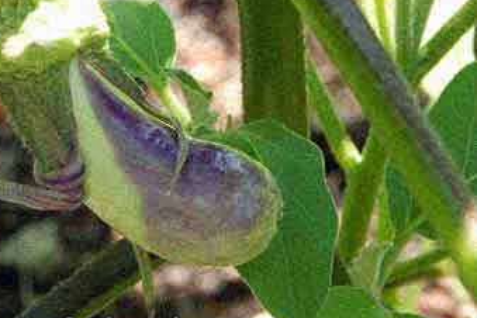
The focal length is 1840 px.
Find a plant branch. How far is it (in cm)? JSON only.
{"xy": [331, 121], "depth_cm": 49.1}
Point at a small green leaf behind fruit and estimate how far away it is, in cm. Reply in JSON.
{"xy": [196, 99], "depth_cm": 45.0}
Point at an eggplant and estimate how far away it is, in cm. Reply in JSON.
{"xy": [168, 180], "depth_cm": 34.8}
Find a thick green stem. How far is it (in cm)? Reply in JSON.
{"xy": [360, 199], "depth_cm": 47.8}
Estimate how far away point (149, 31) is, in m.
0.455
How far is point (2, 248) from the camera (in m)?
0.659
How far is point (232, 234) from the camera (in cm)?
35.4
